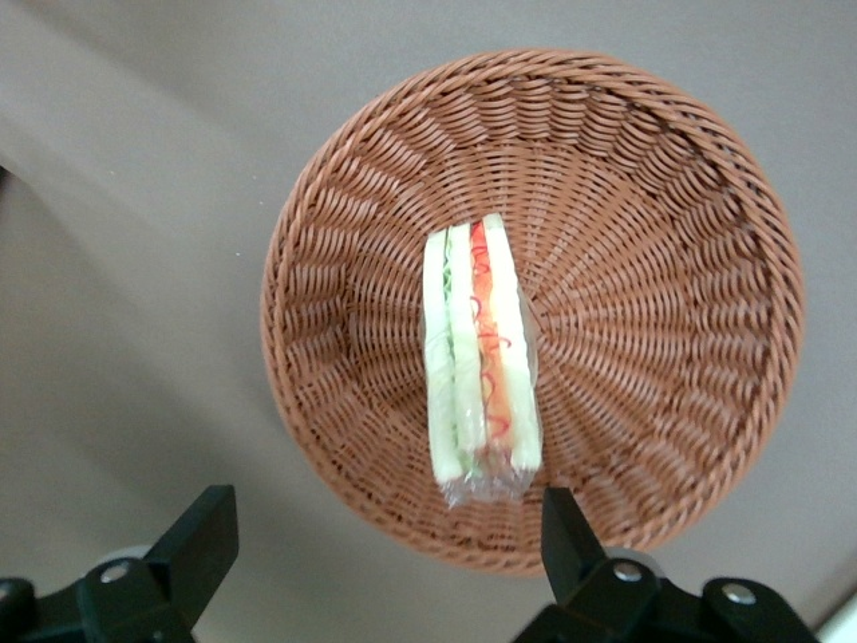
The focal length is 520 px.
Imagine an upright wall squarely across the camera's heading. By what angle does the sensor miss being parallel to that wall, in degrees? Roughly 79 degrees.
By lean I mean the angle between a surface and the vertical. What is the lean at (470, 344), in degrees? Roughly 49 degrees.
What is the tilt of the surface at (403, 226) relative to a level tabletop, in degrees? Roughly 3 degrees.
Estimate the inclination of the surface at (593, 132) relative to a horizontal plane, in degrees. Roughly 65 degrees.
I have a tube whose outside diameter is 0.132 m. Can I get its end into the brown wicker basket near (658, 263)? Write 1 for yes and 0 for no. 1
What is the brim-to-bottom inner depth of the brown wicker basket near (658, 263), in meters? Roughly 0.043 m.
